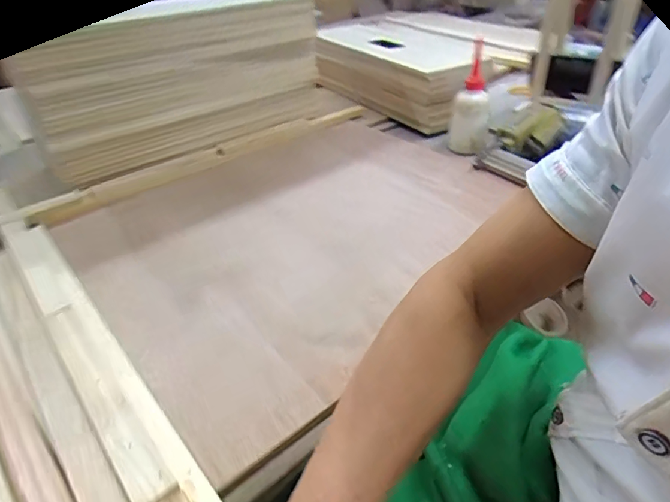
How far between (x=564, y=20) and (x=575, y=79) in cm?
13.1

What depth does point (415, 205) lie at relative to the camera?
0.63m

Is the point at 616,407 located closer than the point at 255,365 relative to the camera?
Yes

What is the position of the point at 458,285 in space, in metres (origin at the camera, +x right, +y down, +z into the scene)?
(0.081, 0.023, 0.296)

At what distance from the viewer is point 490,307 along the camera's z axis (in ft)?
0.96

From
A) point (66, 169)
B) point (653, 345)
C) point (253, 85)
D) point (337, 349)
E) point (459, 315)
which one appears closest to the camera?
point (653, 345)

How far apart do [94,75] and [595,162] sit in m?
0.61

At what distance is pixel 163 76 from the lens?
2.193 ft

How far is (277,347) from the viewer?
41.0 cm

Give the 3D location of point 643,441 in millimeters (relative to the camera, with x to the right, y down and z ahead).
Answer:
(129, 80, 188)

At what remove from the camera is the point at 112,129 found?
650 millimetres

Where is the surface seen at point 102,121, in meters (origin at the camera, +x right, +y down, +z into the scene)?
(-0.333, -0.186, 0.644)

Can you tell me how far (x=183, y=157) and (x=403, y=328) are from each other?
0.55m

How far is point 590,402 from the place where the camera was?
0.26m

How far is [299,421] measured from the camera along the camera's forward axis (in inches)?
13.64

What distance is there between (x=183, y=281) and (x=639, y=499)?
16.46 inches

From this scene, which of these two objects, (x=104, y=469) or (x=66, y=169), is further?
(x=66, y=169)

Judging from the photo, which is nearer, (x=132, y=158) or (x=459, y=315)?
(x=459, y=315)

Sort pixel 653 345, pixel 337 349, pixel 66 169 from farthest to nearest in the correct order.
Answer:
pixel 66 169, pixel 337 349, pixel 653 345

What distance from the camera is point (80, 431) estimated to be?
1.062ft

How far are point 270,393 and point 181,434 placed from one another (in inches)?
2.84

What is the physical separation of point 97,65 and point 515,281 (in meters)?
0.57

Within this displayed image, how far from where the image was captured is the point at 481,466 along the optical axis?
1.110 feet
